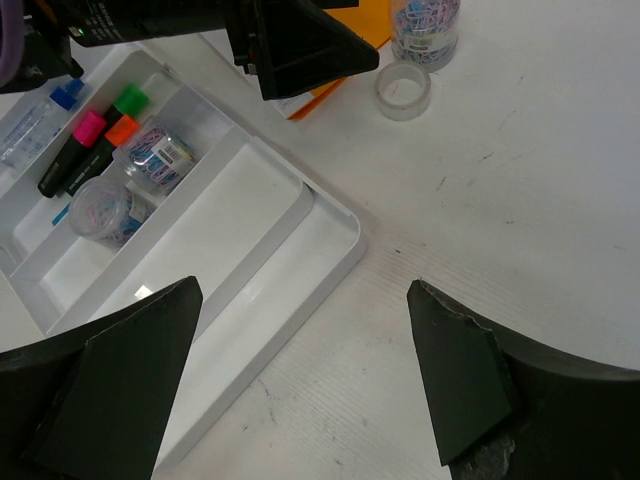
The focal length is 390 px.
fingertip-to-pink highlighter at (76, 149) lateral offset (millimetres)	left 254
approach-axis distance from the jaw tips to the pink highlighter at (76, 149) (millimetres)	256
